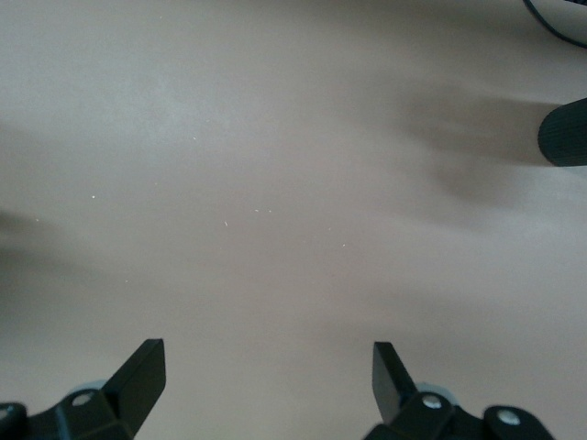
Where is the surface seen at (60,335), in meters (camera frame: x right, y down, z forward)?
(-0.400, 0.194, 0.598)

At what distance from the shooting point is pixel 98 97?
21.85 inches

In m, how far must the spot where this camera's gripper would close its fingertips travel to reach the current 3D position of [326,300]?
0.43

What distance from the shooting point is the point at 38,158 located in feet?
1.86

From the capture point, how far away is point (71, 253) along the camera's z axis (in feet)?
1.91

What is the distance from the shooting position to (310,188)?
56.4 centimetres

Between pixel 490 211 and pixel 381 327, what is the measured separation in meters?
0.26

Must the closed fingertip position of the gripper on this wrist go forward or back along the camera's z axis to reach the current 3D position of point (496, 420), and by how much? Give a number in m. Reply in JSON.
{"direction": "back", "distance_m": 0.068}

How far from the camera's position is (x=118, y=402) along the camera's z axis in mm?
113

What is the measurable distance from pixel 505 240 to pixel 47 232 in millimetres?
748

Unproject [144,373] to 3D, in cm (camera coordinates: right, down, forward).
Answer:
(-5.6, 5.6, 12.9)

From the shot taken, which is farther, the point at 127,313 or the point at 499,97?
the point at 127,313

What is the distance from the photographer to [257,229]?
0.57m

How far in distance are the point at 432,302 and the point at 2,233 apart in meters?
0.72

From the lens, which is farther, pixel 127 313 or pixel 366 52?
pixel 127 313

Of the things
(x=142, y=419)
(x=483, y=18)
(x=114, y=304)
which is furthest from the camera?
(x=114, y=304)

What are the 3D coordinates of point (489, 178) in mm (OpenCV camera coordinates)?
(306, -68, 557)

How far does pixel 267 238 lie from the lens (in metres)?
0.57

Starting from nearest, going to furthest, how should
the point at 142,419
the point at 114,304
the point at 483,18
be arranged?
the point at 142,419
the point at 483,18
the point at 114,304

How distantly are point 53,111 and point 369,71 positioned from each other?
50.1 cm

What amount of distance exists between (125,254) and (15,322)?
0.23 metres

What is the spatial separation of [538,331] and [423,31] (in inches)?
20.39

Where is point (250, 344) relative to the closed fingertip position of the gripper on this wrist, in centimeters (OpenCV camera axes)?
(-6.5, 14.6, 43.0)

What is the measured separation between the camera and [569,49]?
1.754 ft

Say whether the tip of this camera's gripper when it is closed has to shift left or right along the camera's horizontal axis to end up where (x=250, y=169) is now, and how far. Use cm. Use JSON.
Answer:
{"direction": "left", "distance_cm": 6.0}

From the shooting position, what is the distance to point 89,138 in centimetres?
56.2

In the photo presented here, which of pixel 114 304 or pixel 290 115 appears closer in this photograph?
pixel 290 115
